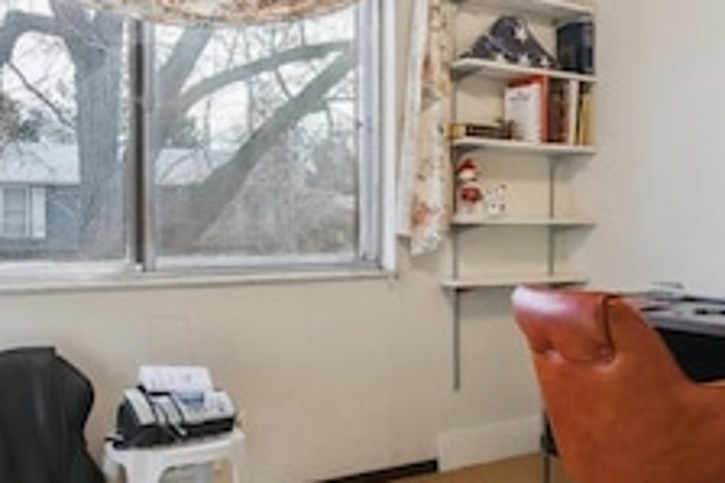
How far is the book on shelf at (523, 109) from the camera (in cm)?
366.2
